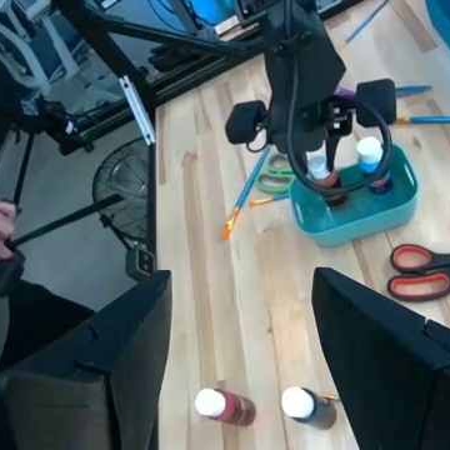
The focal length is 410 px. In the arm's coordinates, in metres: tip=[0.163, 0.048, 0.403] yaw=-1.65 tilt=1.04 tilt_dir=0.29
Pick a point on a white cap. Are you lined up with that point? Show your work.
White cap: pixel (295, 399)
Where the gripper would land if lowered straight down: (436, 432)
Error right in the image ≈ -0.107 m
Error up in the image ≈ 0.026 m
Image right, in the arm's axes = (cos(yaw), sin(yaw)) = (cos(-1.65), sin(-1.65)) = (-0.079, -0.997)
Image up, in the arm's axes = (-sin(yaw), cos(yaw)) = (0.997, -0.079)
Move = error right × image right + error up × image up = -0.107 × (-0.079, -0.997) + 0.026 × (0.997, -0.079) = (0.034, 0.105) m
Goal = tip + move = (0.163, 0.048) + (0.034, 0.105) = (0.197, 0.153) m
Length of the move = √(0.034² + 0.105²) = 0.110 m
Lined up (within 0.02 m)? 0.110 ≥ 0.02, so no
